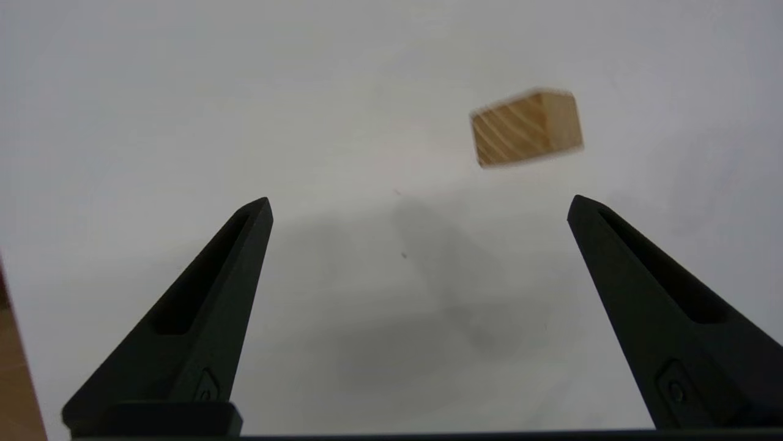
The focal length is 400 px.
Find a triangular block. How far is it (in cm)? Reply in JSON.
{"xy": [526, 127], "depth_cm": 16.4}
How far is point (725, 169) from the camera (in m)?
0.182
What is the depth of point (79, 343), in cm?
19.0
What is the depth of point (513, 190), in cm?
18.4
